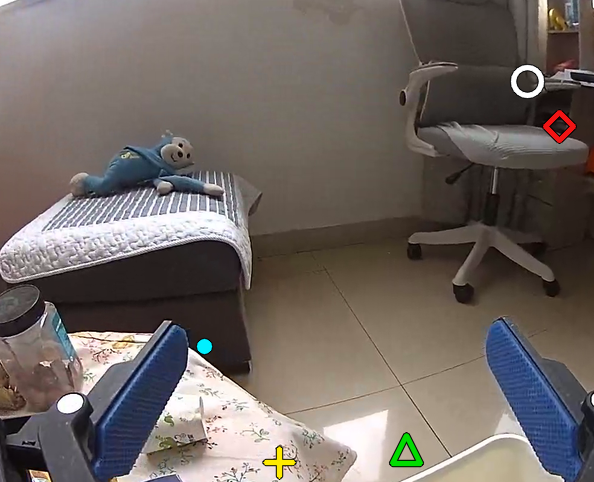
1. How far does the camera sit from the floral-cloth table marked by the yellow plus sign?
14.1 inches
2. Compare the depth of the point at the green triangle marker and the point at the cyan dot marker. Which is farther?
the point at the cyan dot marker
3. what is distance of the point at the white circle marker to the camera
43.2 inches
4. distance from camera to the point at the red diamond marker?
44.5 inches
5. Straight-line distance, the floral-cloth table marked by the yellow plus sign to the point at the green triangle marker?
15.0 inches
